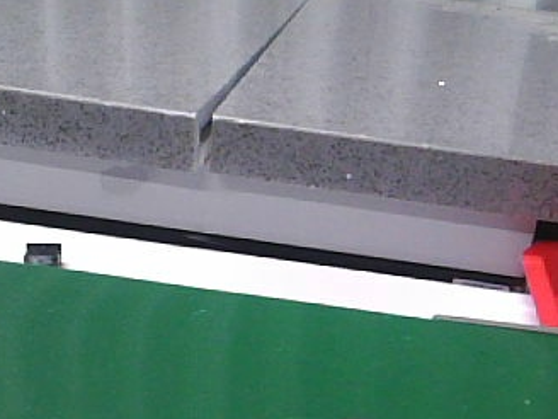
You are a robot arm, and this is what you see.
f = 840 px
measured depth of the spot at 218,300:
37.5 centimetres.
measured depth of the spot at 443,322:
37.1 centimetres.
measured depth of the spot at 492,235:
54.3 centimetres.
measured depth of the spot at 130,258:
55.5 centimetres.
